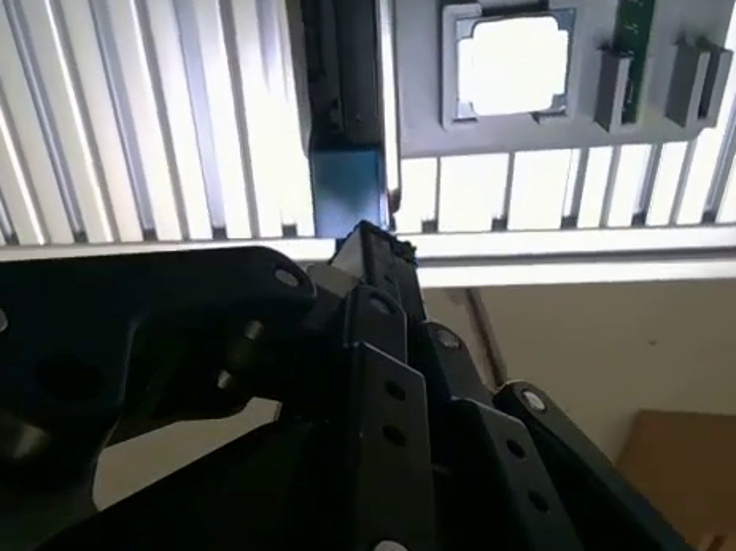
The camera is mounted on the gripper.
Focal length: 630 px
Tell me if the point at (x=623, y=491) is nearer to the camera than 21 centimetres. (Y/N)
Y
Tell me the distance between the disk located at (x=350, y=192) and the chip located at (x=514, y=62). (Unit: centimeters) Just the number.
15.7
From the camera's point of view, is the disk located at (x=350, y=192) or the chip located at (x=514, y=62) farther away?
chip
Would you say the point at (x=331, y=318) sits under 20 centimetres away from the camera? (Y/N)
Y
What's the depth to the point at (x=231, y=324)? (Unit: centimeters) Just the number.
9.5
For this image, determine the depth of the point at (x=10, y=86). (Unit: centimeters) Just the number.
31.2
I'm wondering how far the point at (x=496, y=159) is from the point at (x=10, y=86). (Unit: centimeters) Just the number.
25.2
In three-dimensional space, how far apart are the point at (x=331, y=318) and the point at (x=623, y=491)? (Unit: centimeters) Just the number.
5.5
